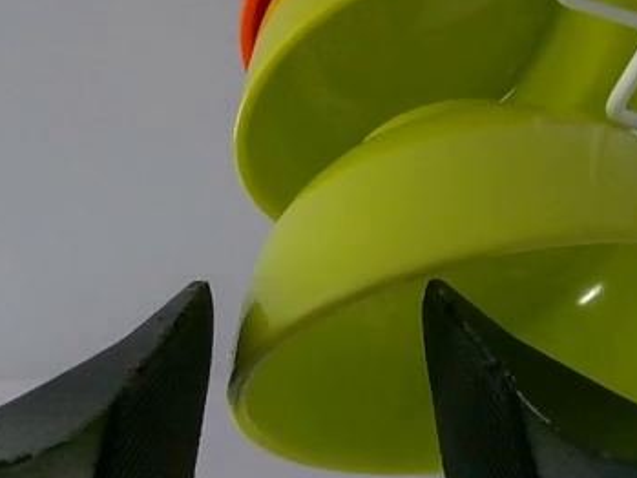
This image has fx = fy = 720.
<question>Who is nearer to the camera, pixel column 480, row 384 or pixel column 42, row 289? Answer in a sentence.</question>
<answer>It's pixel column 480, row 384.</answer>
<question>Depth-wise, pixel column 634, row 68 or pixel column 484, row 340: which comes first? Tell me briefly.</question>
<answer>Pixel column 484, row 340, it seems.</answer>
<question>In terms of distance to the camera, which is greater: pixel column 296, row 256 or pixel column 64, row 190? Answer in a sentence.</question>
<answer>Pixel column 64, row 190 is the more distant one.</answer>
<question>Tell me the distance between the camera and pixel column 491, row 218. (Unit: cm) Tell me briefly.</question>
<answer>About 11.5 centimetres from the camera.</answer>
